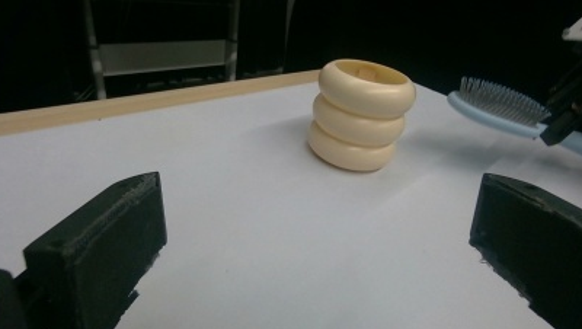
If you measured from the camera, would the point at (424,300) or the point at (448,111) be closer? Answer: The point at (424,300)
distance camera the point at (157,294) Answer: 20.0 cm
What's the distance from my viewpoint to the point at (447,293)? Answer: 23.8 cm
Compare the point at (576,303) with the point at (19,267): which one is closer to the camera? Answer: The point at (576,303)
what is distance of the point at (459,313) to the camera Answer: 22.5 cm
